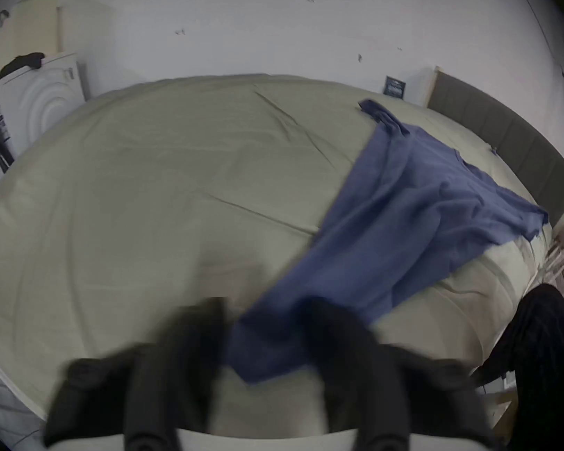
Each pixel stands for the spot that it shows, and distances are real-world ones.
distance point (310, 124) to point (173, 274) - 0.300 m
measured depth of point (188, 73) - 0.731 m
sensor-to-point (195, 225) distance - 0.144 m
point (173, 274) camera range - 0.115 m
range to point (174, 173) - 0.182 m
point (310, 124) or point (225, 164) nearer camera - point (225, 164)
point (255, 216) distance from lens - 0.157 m
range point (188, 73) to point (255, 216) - 1.059 m
